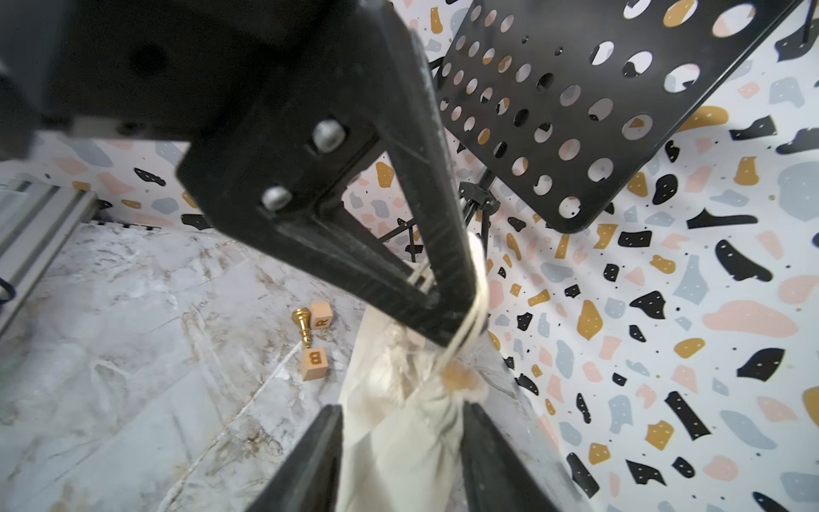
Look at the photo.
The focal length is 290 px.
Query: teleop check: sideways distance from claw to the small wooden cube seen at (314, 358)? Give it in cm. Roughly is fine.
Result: 13 left
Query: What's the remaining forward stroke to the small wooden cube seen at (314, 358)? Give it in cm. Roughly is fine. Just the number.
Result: 24
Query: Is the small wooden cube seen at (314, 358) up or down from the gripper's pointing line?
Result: down
